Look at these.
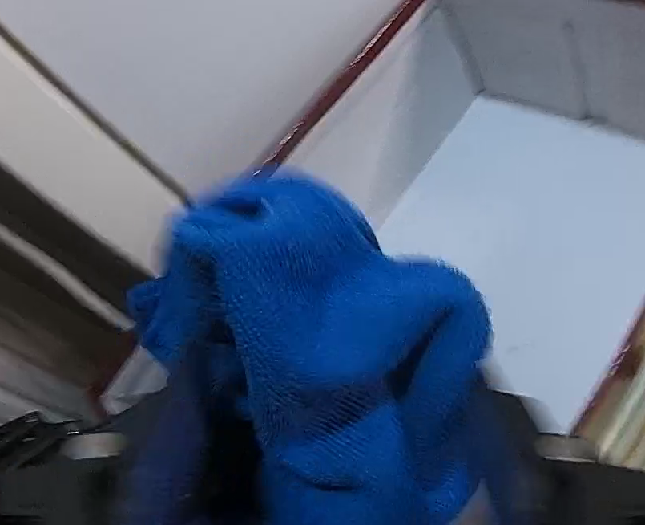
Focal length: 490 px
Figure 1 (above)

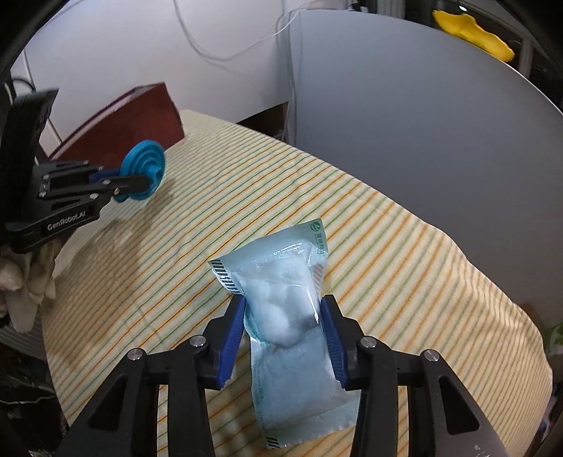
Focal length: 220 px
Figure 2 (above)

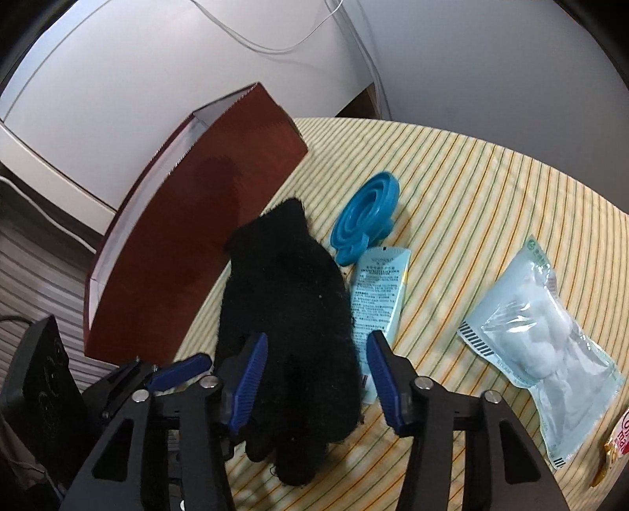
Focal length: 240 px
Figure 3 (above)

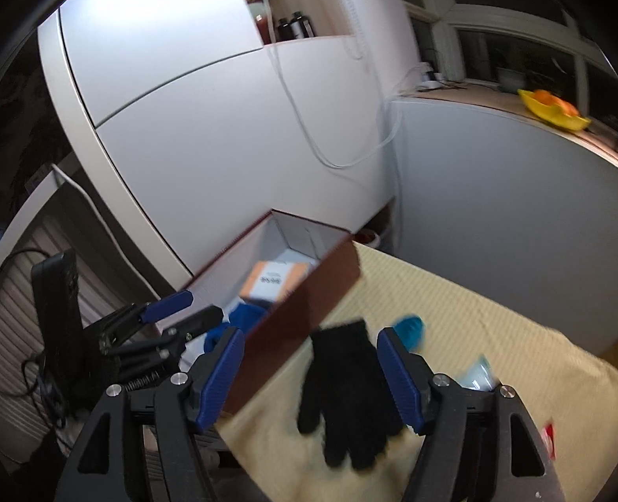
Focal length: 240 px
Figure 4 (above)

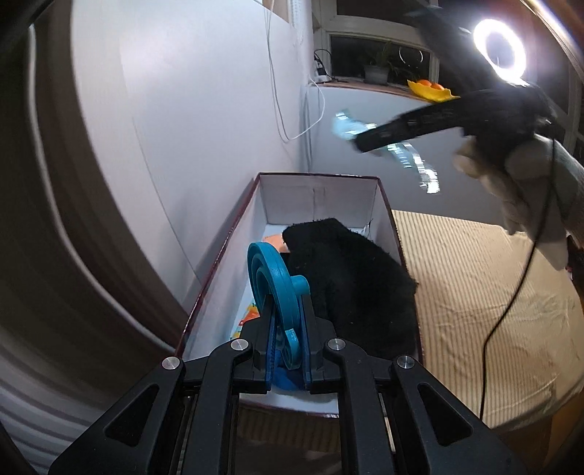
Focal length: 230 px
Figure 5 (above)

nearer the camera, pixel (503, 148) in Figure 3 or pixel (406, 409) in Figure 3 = pixel (406, 409) in Figure 3
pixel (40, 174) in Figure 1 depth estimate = 0.181m
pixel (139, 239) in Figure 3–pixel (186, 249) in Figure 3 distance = 0.046m
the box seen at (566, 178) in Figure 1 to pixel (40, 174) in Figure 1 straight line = 0.268m
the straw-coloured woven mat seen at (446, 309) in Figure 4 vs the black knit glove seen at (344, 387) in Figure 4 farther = the straw-coloured woven mat
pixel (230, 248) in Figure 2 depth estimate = 0.158m
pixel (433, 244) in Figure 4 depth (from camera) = 0.741m
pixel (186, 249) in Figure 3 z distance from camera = 0.192m
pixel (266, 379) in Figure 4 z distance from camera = 0.301m
